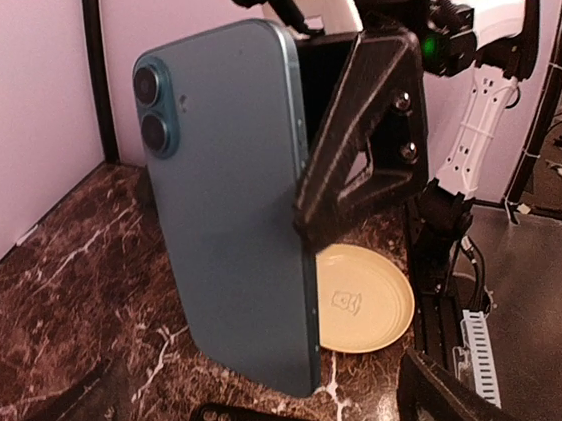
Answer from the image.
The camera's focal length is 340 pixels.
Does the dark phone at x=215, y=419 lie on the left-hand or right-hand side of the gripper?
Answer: left
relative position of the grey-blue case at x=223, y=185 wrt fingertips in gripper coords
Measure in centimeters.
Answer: left by 1.4 centimeters, up by 4.5 centimeters and forward by 4.0 centimeters
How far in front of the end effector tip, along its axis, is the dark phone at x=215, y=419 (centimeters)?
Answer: 13.9 centimeters
